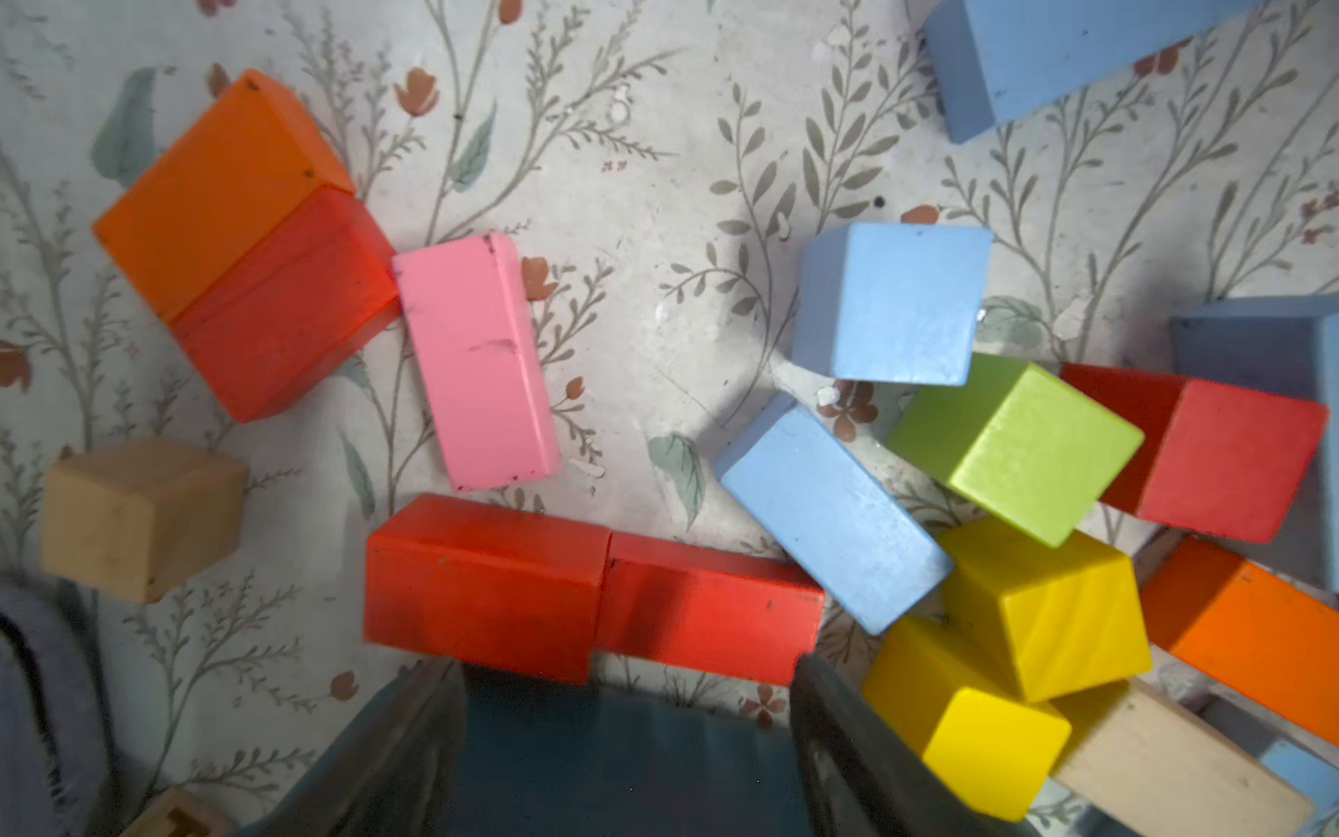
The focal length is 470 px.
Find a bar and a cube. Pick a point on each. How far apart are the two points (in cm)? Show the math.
Bar: at (833, 518), depth ≈ 11.6 cm
Cube: at (890, 304), depth ≈ 9.8 cm
Difference in the image plane ≈ 4.6 cm
Depth difference = 11.6 - 9.8 = 1.8 cm
Total distance = √(difference in the image plane² + depth difference²) = √(4.6² + 1.8²) = 4.9 cm
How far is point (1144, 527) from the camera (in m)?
0.128
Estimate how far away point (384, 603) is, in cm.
11.5
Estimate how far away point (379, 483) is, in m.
0.136
